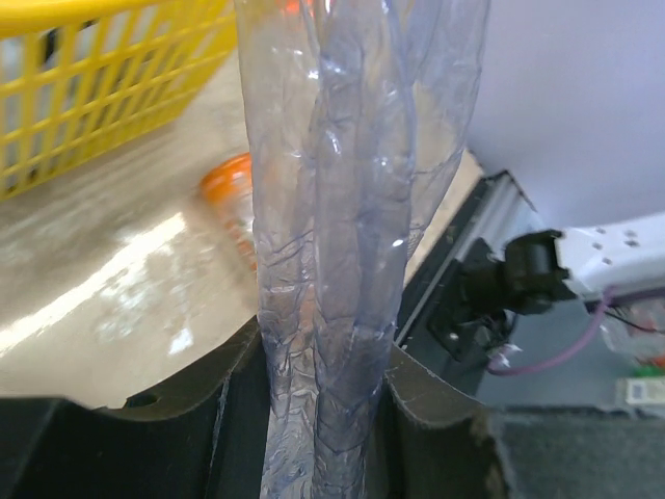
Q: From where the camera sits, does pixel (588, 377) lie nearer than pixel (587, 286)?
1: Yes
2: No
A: 2
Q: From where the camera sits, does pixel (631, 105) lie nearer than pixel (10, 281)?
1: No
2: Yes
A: 1
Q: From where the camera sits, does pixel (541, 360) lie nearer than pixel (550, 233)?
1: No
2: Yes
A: 1
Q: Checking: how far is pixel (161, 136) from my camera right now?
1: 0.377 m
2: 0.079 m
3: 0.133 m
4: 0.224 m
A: 1
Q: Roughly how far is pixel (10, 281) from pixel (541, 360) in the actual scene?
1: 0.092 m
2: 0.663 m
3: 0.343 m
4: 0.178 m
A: 2
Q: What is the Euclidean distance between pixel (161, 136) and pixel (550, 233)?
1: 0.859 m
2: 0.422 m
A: 2
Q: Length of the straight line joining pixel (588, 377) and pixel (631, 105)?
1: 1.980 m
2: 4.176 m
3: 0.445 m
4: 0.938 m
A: 3
